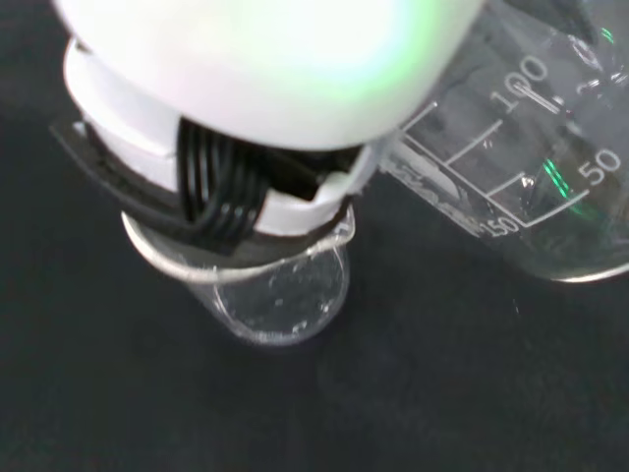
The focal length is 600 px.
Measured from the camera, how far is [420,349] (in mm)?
256

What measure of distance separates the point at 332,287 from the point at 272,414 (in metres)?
0.060

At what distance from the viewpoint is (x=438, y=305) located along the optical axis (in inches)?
10.34

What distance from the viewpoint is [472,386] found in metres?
0.248

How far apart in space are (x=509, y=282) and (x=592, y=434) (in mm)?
67

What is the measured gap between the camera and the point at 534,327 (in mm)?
255

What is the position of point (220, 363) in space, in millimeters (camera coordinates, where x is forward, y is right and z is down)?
(262, -42, 55)

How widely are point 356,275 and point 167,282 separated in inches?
3.44

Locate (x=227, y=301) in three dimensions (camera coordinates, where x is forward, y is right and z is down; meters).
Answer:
(0.272, -0.041, 0.029)

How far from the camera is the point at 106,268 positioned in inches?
11.20

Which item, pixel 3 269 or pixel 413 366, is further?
pixel 3 269

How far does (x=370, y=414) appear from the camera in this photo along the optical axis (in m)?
0.248

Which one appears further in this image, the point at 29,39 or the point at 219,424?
the point at 29,39

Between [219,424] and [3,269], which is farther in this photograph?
[3,269]

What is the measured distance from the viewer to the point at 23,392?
265 millimetres

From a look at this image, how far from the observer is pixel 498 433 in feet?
0.788

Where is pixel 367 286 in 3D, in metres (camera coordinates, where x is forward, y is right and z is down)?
(0.269, 0.022, 0.022)

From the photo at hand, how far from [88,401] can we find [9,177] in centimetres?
12.7

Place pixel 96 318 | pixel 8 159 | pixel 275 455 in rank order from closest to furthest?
pixel 275 455, pixel 96 318, pixel 8 159

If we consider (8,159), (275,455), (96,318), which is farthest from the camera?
(8,159)

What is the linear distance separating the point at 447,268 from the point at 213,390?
115 mm

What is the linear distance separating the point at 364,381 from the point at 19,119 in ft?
0.750

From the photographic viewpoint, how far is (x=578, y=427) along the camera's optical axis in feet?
0.782
